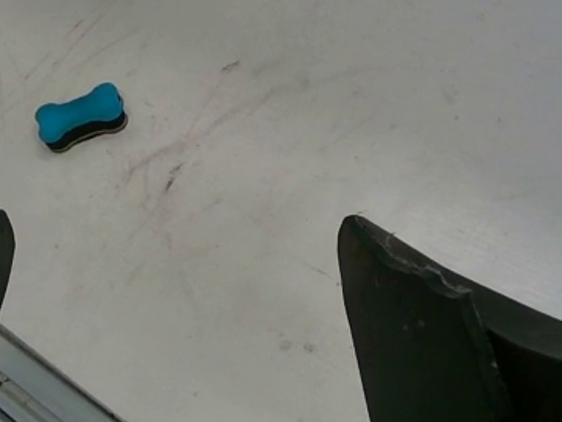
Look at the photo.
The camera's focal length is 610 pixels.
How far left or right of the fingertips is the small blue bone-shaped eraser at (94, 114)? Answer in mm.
82 millimeters to the left
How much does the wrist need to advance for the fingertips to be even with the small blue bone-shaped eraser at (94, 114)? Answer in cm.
About 26.1 centimeters
